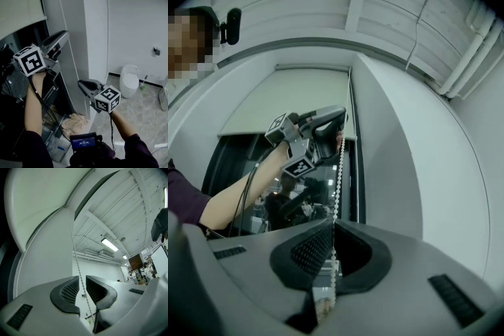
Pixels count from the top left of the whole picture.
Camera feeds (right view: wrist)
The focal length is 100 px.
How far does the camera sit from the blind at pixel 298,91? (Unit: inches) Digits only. 20.4
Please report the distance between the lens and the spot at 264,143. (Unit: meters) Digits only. 0.422
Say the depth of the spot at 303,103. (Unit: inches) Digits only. 18.7
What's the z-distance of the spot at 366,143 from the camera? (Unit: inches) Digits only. 15.4
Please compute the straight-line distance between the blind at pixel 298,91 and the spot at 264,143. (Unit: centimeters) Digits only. 40.3
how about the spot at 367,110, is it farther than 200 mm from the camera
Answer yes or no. Yes
